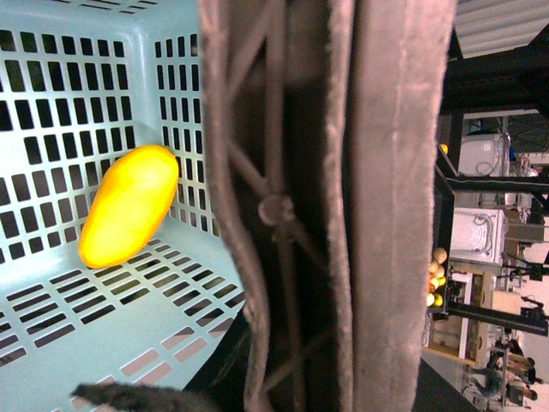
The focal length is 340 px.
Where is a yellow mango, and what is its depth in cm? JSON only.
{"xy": [129, 207], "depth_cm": 28.6}
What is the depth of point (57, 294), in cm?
27.3
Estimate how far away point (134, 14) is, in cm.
26.4
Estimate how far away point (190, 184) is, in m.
0.314
